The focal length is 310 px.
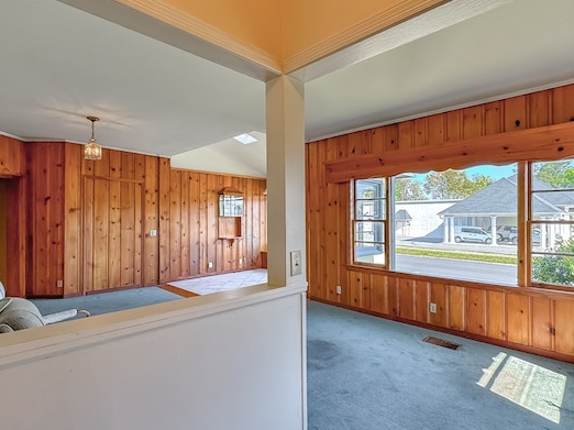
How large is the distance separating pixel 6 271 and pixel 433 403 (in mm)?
6305

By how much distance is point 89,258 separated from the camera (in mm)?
5416

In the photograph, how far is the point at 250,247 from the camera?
26.6 ft

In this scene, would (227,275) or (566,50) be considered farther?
(227,275)

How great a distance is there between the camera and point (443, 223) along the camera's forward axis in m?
3.80

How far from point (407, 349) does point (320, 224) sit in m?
2.27

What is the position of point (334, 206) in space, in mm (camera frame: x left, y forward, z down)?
(-730, 4736, -140)

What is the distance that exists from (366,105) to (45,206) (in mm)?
5100

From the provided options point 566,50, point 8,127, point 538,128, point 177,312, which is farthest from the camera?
point 8,127

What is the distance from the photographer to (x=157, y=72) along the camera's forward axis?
2616mm

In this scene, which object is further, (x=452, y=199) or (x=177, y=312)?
(x=452, y=199)

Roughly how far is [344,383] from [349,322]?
142 centimetres

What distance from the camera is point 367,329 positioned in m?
3.73

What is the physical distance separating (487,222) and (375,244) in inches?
55.5

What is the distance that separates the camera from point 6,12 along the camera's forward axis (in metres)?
1.84

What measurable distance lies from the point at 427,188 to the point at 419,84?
147cm

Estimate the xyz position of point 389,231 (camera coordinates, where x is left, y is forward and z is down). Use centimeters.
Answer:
(-138, 417, 21)

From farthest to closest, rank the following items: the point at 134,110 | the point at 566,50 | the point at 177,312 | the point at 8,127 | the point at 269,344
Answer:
1. the point at 8,127
2. the point at 134,110
3. the point at 566,50
4. the point at 269,344
5. the point at 177,312

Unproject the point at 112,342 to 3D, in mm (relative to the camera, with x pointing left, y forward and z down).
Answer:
(563, 1050, 412)

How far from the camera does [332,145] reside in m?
4.75

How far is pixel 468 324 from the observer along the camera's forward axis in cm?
340

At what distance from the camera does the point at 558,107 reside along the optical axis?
111 inches

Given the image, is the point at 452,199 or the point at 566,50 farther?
the point at 452,199
